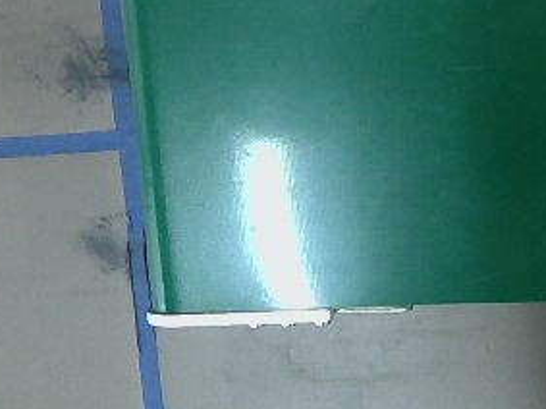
1. Camera distance of point (145, 93)?
385 millimeters
2. Checking: how far is point (502, 109) from my camera right now?
358 millimeters
3. Please verify whether the lens is less than 200 millimeters from point (477, 236).
no
4. What is the depth value of point (491, 2)?
353 millimeters
